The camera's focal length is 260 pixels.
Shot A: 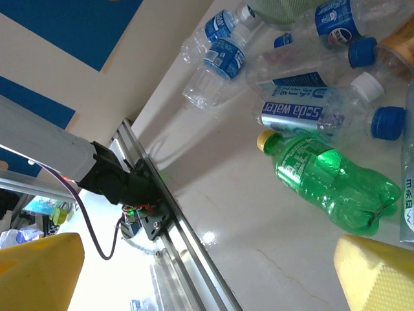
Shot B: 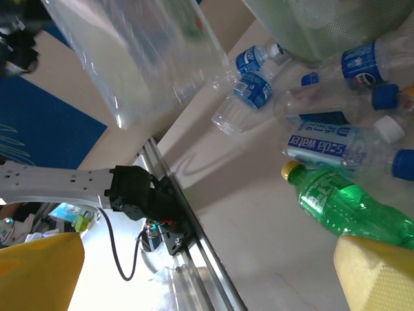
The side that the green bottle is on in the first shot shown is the right.
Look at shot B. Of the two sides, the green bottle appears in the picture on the right.
